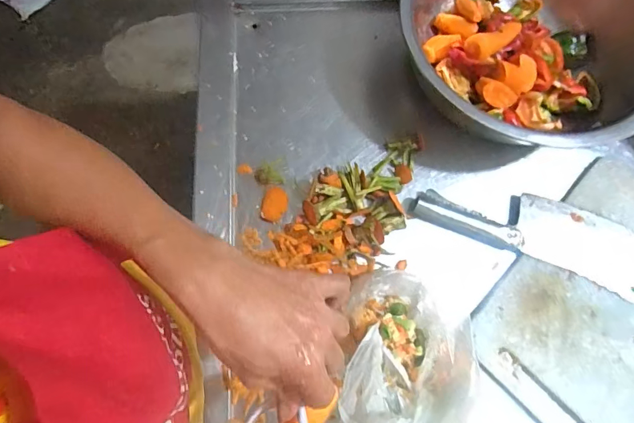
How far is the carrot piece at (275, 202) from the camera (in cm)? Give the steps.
Opposite edges: (274, 185), (274, 223)
Real span ≈ 5.0 cm
Apparent span = 223 - 185 = 38 px
Focal length ≈ 420 px
Depth = focal length * real span / apparent span = 420 * 5.0 / 38 = 55.3 cm
